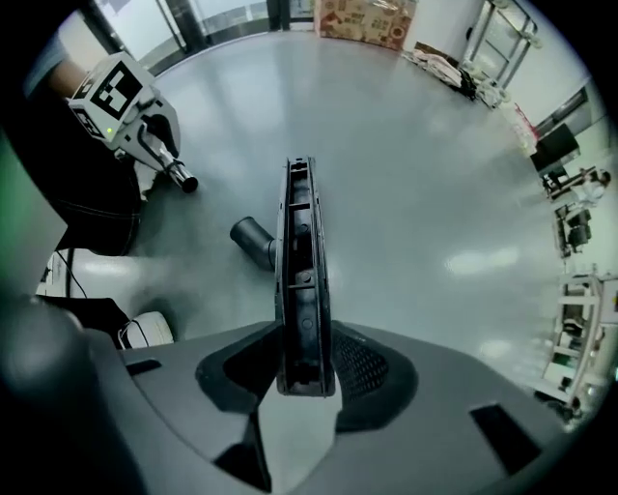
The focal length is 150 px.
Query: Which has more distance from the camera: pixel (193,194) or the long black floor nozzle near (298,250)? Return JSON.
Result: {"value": "pixel (193,194)"}
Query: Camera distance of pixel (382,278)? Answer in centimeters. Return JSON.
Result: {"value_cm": 21.5}
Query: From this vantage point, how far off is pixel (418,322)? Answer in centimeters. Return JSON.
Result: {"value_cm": 20.3}
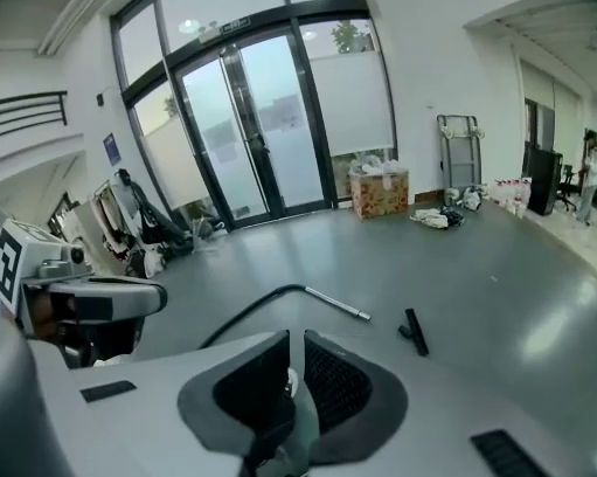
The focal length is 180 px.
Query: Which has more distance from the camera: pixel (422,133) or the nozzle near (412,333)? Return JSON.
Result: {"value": "pixel (422,133)"}
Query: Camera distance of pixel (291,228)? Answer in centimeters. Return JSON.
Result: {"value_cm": 222.5}
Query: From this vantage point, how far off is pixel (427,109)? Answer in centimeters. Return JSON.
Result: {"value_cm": 155.9}
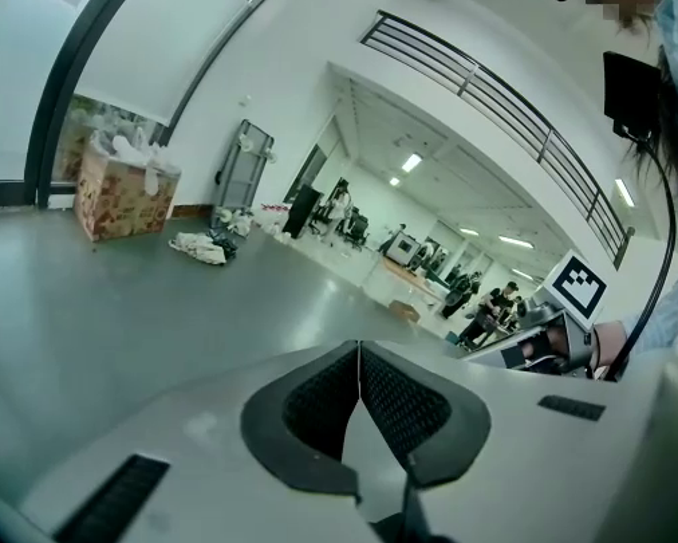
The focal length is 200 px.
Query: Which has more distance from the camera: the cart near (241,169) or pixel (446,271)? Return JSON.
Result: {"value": "pixel (446,271)"}
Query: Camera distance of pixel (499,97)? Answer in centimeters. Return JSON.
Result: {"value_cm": 171.5}
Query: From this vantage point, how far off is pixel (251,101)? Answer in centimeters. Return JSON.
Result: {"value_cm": 147.6}
